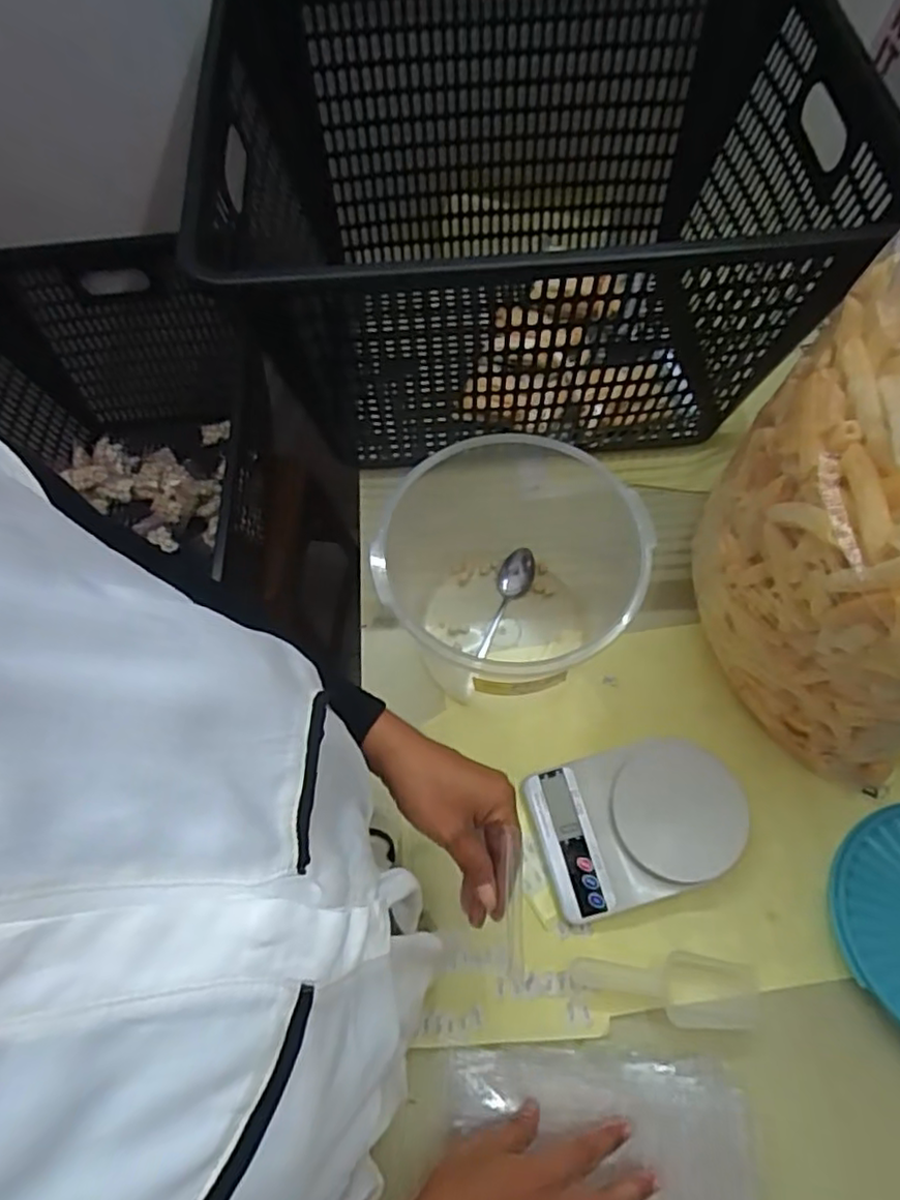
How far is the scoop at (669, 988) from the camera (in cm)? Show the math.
Endpoints: (571, 986), (758, 991)
Physical span ≈ 14.9 cm
Span in pixels = √((758 − 571)² + (991 − 986)²) = 187 px
Focal length ≈ 680 px
Depth = focal length × physical span ÷ span in pixels = 680 × 14.9 ÷ 187 = 54.2 cm
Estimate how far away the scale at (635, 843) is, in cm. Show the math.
Endpoints: (541, 858), (745, 793)
Physical span ≈ 18.6 cm
Span in pixels = √((745 − 541)² + (858 − 793)²) = 214 px
Depth = focal length × physical span ÷ span in pixels = 680 × 18.6 ÷ 214 = 59.1 cm
